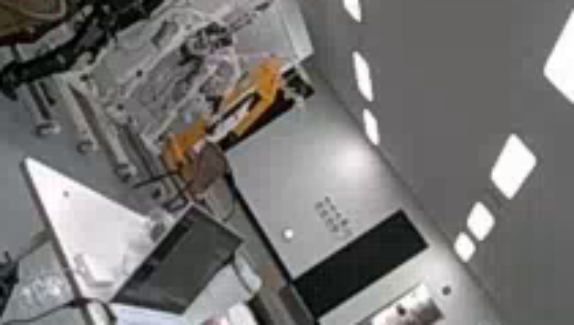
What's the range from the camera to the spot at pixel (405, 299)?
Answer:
The camera is 8.17 m from the spot at pixel (405, 299).
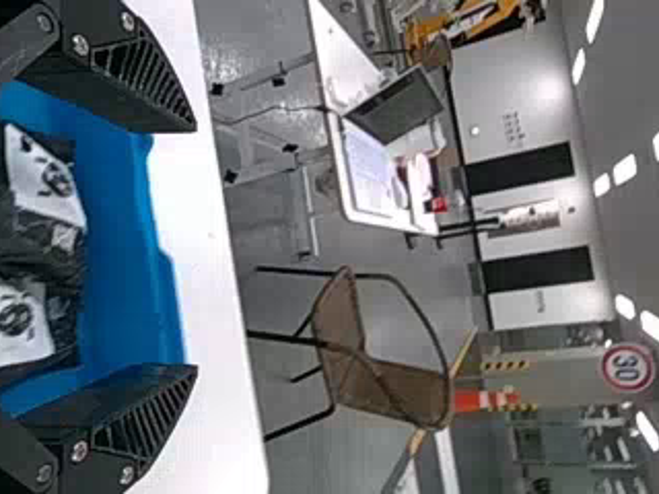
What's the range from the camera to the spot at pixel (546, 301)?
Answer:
The camera is 8.57 m from the spot at pixel (546, 301).
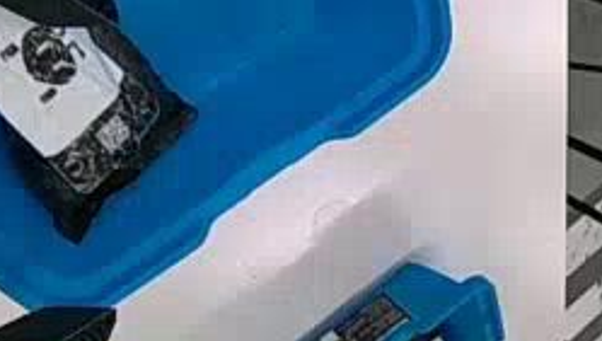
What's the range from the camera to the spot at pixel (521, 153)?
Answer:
The camera is 0.50 m from the spot at pixel (521, 153).
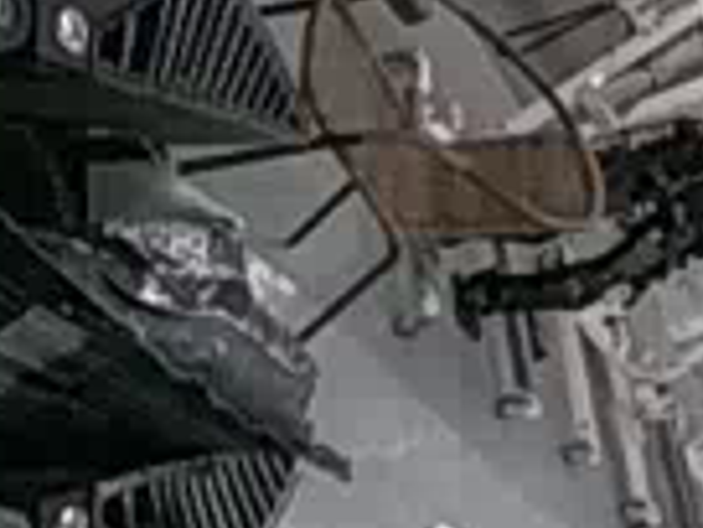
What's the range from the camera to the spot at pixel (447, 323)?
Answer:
The camera is 3.42 m from the spot at pixel (447, 323).
